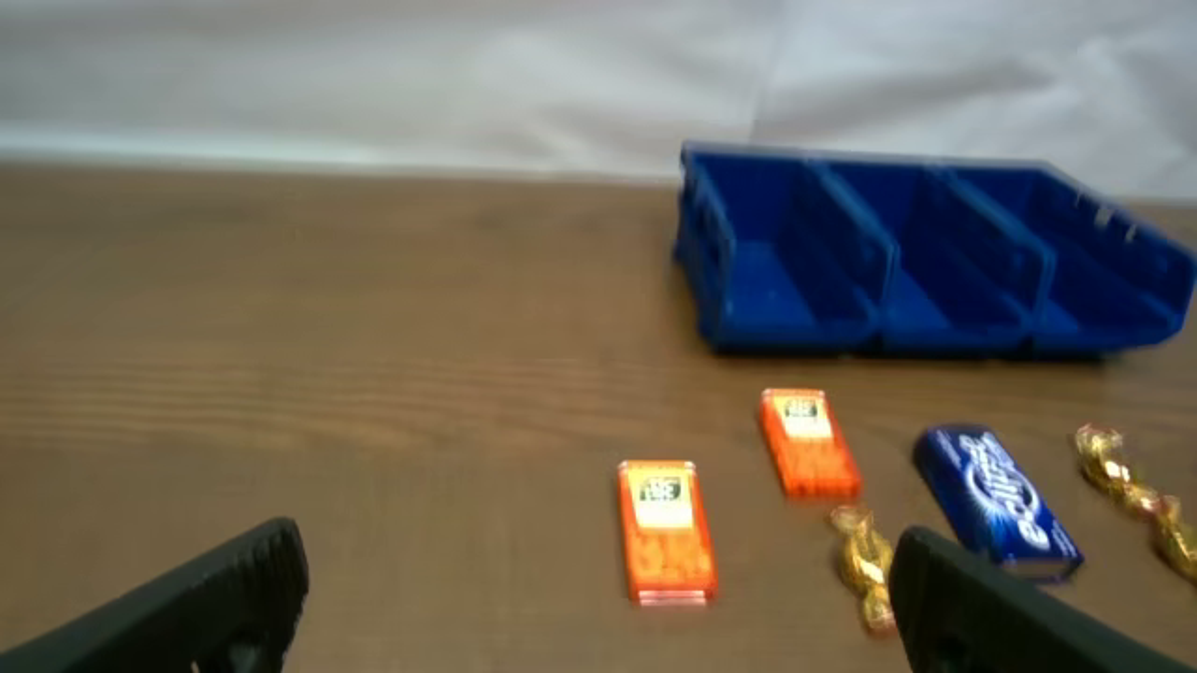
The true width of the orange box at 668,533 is 3.9 centimeters.
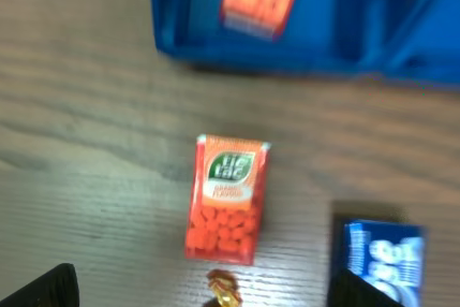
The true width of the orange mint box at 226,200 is 3.6 centimeters.
